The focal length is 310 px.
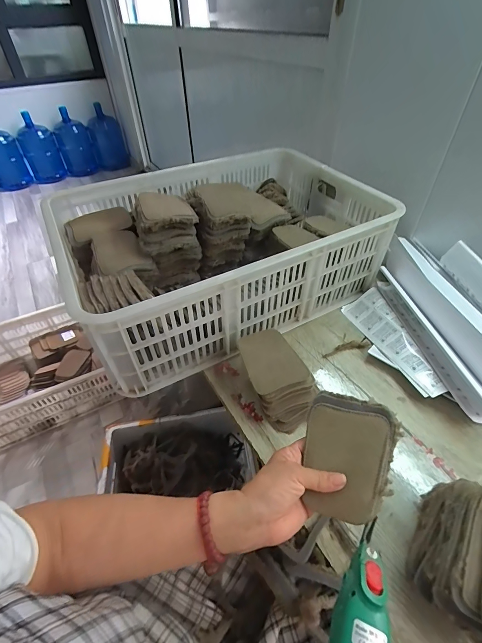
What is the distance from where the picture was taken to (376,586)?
0.259m

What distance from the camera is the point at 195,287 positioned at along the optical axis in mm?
435

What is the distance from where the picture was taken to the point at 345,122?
2.951 ft

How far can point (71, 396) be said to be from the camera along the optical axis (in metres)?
1.065

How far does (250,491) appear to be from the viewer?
12.64 inches

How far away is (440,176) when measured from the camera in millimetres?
711

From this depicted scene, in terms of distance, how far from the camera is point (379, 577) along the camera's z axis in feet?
0.876

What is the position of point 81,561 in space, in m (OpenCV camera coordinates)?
(-0.147, 0.221, 0.290)

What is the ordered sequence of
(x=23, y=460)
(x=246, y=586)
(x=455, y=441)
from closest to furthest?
(x=246, y=586) → (x=455, y=441) → (x=23, y=460)

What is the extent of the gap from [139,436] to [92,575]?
0.723m

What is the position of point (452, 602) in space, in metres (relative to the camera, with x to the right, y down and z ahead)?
(0.203, 0.270, 0.300)

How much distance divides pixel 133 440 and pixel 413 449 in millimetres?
794

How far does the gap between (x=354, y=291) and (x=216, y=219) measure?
1.137 feet

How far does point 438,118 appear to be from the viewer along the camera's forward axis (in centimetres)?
88.5

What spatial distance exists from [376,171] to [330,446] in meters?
0.947

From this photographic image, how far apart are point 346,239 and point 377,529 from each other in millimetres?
431

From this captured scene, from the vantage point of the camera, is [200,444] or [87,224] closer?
[87,224]

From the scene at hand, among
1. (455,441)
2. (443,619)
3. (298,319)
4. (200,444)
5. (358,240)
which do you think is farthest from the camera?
(200,444)

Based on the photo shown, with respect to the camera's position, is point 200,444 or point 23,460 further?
point 23,460

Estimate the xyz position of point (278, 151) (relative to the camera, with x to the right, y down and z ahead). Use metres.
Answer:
(0.104, -0.468, 0.862)

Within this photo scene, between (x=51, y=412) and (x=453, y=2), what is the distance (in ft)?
5.167

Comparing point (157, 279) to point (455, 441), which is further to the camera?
point (157, 279)

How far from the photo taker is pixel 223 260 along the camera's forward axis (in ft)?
2.166
